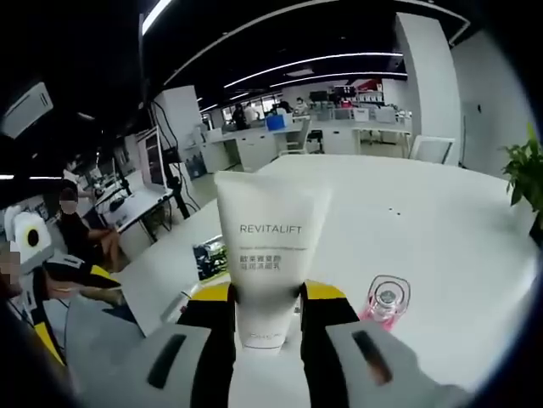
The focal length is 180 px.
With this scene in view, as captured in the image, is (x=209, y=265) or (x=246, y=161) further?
(x=246, y=161)

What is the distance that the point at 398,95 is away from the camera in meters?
3.75

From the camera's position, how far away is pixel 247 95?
5.07 m

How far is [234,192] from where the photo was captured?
8.7cm

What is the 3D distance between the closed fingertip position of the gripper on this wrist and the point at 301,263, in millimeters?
38

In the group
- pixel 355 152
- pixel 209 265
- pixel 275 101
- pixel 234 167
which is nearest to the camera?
pixel 209 265

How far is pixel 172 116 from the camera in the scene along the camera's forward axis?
3.64m

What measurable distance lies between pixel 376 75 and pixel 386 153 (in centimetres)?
332.4

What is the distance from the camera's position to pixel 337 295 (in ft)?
0.27

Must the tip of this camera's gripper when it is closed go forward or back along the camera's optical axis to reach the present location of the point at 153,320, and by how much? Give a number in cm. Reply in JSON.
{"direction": "forward", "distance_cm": 14.5}

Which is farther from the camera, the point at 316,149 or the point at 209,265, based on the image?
the point at 316,149

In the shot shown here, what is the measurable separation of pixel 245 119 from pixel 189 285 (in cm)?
464.6

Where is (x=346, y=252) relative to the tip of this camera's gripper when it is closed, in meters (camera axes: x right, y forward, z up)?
(0.163, 0.241, -0.054)

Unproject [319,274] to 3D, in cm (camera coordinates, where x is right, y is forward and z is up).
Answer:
(10.2, 33.6, -14.4)

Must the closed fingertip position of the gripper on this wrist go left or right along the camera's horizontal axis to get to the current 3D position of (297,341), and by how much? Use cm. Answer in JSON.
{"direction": "right", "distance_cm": 3.3}

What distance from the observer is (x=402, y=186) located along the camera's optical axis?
0.55 metres

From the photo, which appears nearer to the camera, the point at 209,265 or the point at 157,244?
the point at 209,265

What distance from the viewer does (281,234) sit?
0.09 m

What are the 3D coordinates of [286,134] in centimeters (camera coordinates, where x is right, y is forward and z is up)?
(28.2, 285.2, 116.7)

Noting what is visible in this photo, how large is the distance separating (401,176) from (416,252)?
46.3cm

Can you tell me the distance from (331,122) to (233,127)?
2816mm

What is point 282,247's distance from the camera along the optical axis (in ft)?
0.31

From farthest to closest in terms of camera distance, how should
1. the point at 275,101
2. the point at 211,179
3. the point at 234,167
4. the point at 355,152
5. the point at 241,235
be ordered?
the point at 275,101
the point at 234,167
the point at 211,179
the point at 355,152
the point at 241,235

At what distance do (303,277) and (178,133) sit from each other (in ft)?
15.62

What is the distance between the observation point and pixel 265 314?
10.8 centimetres

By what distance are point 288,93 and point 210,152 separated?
3565 millimetres

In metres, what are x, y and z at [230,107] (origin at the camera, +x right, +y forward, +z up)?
(-1.252, 5.015, 3.070)
